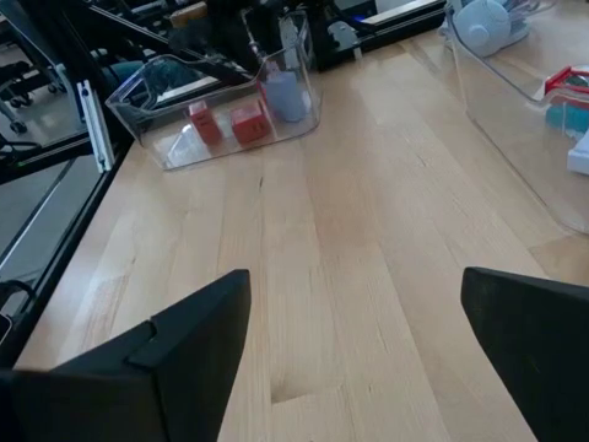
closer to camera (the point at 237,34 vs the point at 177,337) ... point at 177,337
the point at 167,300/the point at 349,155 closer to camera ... point at 167,300
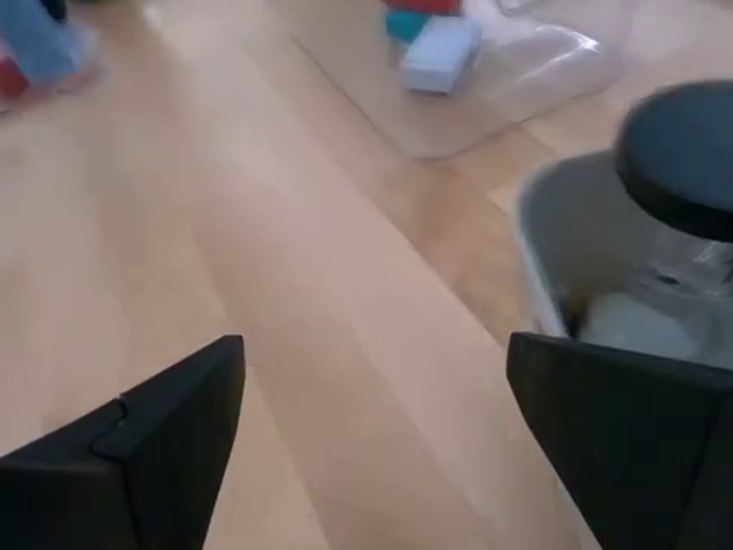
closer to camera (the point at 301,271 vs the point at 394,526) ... point at 394,526
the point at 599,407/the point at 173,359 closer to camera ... point at 599,407
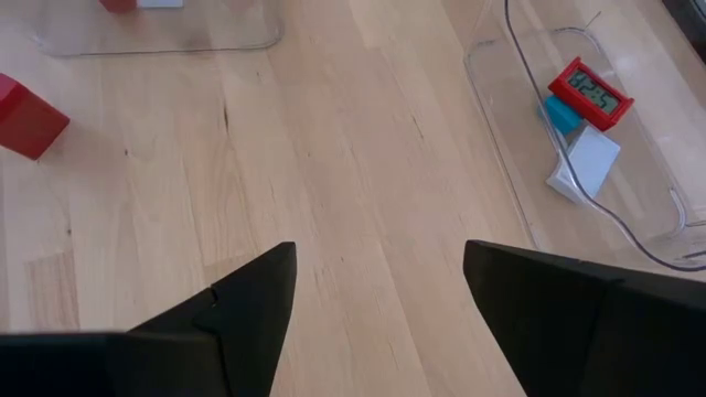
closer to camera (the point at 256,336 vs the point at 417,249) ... point at 256,336
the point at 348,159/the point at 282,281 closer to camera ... point at 282,281
